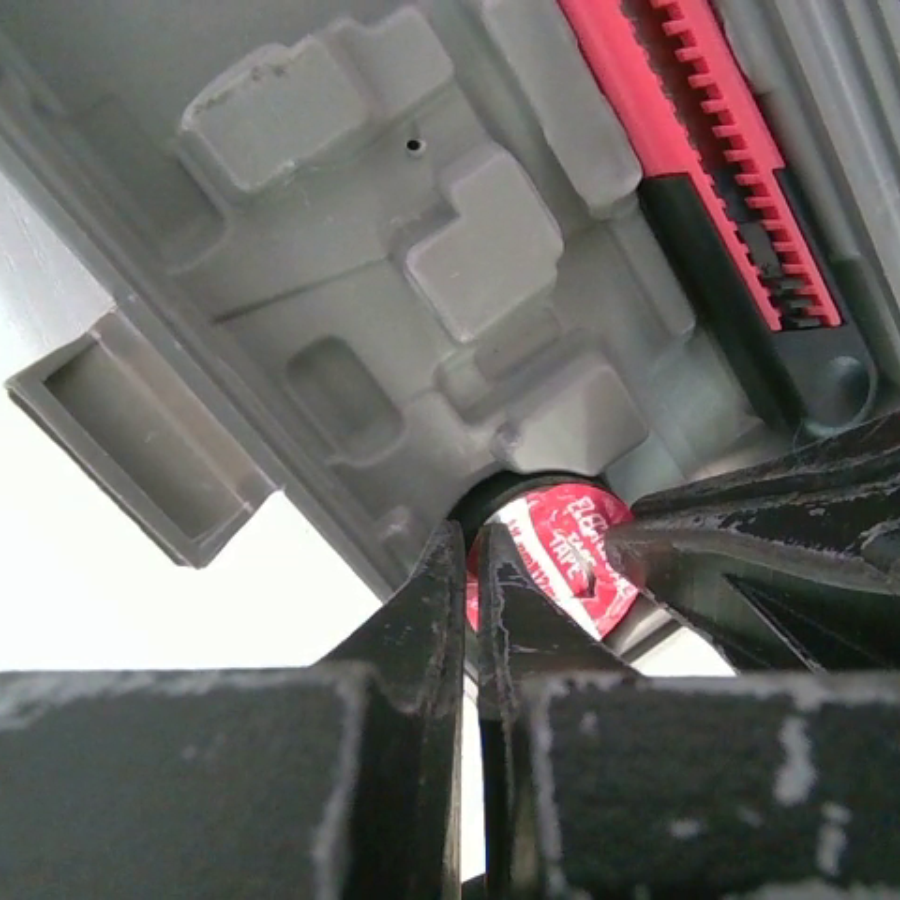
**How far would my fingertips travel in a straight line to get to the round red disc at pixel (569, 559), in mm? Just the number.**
20

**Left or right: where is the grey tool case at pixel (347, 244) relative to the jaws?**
left

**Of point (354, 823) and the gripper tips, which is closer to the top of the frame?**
the gripper tips

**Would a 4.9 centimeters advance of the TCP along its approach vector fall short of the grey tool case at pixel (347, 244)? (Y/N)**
N

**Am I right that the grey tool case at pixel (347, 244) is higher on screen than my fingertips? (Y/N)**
Y

